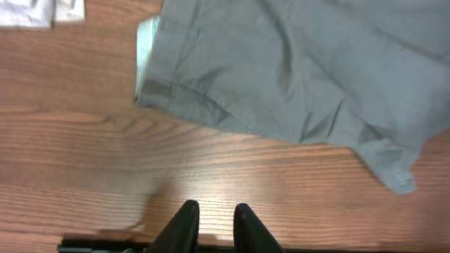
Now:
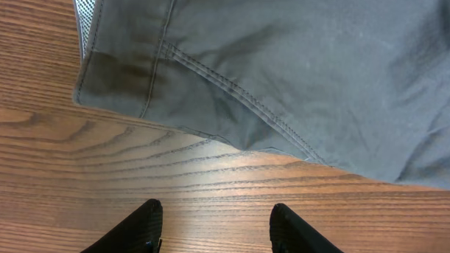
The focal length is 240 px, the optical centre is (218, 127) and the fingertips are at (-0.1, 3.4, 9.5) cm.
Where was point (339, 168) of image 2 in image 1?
[266, 136]
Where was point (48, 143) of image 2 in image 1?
[111, 133]
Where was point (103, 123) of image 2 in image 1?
[141, 120]
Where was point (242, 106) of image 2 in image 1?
[212, 102]
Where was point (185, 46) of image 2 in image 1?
[184, 76]
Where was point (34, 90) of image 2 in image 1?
[109, 103]
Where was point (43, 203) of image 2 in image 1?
[101, 174]
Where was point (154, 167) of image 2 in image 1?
[167, 146]
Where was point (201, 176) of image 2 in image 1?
[194, 150]
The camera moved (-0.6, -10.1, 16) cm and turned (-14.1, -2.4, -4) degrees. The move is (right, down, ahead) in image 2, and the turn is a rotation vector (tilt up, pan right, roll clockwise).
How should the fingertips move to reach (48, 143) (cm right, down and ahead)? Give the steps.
In image 1: (111, 133)
Lens distortion: small
Corrected for the turn = (111, 133) rotated by (14.1, 2.4, 4) degrees = (122, 66)
Parallax in y = 66 - 143 = -77 px
Pixels from centre = 66 - 127 = -61 px
Depth = (focal length × move down - pixels from centre × move ahead) / parallax = (240 × (-10.1) - (-61) × 16) / (-77) = (-2424 - (-976)) / (-77) = -1448 / (-77) = 18.8 cm
Right of the camera ≈ -13.5 cm
Down from the camera ≈ 1.2 cm
Offset = (right, down, depth) - fingertips = (-13.5, 1.2, 18.8) - (-0.1, 3.4, 9.5) = (-13.4, -2.2, 9.3) cm
Between the fingers? no
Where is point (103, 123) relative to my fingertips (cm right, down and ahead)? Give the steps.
In image 1: (141, 120)
Lens distortion: small
Corrected for the turn = (141, 120) rotated by (14.1, 2.4, 4) degrees = (152, 54)
Parallax in y = 54 - 123 = -69 px
Pixels from centre = 54 - 127 = -73 px
Depth = (focal length × move down - pixels from centre × move ahead) / parallax = (240 × (-10.1) - (-73) × 16) / (-69) = (-2424 - (-1168)) / (-69) = -1256 / (-69) = 18.2 cm
Right of the camera = (x - centre x) × depth / focal length = (103 - 218) × 18.2 / 240 = -8.7 cm
Down from the camera = (y - centre y) × depth / focal length = (123 - 127) × 18.2 / 240 = -0.3 cm
Offset = (right, down, depth) - fingertips = (-8.7, -0.3, 18.2) - (-0.1, 3.4, 9.5) = (-8.6, -3.7, 8.7) cm
Between the fingers? no
